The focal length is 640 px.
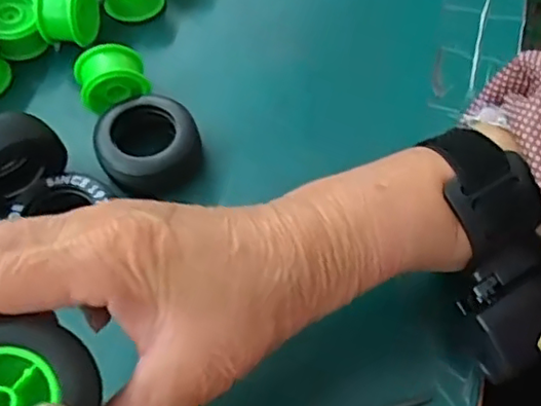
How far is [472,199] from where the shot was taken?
0.236 m

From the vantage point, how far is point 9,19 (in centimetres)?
37.8

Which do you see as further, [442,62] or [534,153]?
[442,62]

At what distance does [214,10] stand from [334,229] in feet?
0.771

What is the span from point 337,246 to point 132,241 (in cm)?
6.7

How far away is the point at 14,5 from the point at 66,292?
23.8 centimetres

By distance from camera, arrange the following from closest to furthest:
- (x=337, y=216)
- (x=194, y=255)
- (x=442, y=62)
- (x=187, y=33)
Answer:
(x=194, y=255)
(x=337, y=216)
(x=442, y=62)
(x=187, y=33)

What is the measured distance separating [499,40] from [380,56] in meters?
0.073

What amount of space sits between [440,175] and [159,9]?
228 millimetres

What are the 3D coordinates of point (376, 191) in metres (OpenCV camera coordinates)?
(0.039, -0.004, 0.236)

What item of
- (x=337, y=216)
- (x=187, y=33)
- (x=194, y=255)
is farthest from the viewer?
(x=187, y=33)

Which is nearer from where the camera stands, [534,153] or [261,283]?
[261,283]

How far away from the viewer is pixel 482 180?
23.8 cm

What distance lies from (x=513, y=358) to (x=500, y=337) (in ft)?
0.033

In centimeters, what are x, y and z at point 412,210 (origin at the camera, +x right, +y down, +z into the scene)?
(5.3, 0.3, 23.4)

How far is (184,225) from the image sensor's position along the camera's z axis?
0.214 metres

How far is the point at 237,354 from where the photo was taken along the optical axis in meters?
0.209

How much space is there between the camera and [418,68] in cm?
36.5

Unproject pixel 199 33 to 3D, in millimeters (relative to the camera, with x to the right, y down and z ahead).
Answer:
(-41, -102, 404)

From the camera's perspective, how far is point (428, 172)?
242mm

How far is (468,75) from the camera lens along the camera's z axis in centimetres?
36.3

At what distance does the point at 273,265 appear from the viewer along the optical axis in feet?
0.697
